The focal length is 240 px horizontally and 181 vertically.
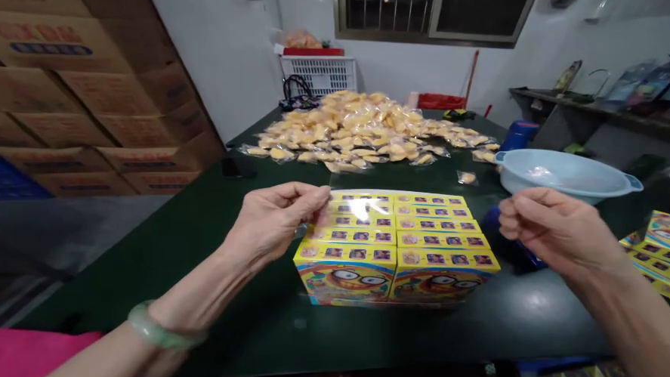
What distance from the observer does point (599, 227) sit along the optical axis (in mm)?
155

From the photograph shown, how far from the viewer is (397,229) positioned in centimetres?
26.8

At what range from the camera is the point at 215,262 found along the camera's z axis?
0.21 m

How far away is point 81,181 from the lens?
75.82 inches

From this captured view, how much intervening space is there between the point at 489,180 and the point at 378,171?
43.6cm

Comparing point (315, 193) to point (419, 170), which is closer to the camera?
point (315, 193)

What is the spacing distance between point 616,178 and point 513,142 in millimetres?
348

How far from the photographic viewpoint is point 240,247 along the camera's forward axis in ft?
0.69

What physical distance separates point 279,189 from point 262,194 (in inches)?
0.64

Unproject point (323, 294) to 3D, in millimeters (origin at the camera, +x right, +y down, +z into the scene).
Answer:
(-15, 184, 306)

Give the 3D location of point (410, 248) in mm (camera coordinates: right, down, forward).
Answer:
(80, 84, 239)

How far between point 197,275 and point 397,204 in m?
0.23

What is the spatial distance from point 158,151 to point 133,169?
0.33 metres

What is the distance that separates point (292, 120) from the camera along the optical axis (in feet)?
3.31

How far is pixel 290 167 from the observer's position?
2.534 ft

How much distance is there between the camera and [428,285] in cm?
24.3

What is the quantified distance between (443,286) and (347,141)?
73.5cm

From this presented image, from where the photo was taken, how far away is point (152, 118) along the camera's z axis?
4.935ft

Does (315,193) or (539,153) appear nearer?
(315,193)

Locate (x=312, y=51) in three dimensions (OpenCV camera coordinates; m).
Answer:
(-0.106, -0.995, 1.441)

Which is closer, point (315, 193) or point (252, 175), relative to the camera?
point (315, 193)
